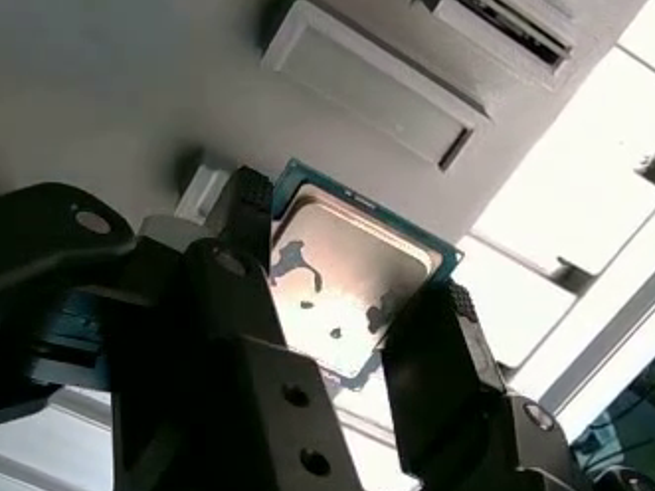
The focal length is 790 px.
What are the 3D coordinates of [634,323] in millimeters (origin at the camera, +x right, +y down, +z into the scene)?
(97, 25, 250)

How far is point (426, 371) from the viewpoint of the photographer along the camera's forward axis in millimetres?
141

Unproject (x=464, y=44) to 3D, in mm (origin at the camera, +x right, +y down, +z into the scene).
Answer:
(34, -50, 203)

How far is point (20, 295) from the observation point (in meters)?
0.093

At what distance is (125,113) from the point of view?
208 mm

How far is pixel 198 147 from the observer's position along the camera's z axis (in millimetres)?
213

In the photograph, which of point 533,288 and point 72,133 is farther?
point 533,288

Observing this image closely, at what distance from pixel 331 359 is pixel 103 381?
0.192ft

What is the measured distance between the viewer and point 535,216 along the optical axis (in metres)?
0.234

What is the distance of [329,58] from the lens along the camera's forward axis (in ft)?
0.636

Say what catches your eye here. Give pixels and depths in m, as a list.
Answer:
- cpu [351,274]: 0.147 m

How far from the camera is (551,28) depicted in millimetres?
180

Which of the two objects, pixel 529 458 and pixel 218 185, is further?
pixel 218 185

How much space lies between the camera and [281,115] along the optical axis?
210 millimetres

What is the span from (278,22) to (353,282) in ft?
0.270

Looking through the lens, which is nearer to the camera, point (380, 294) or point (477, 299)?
point (380, 294)

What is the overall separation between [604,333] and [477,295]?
0.045m

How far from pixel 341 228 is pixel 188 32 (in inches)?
3.31
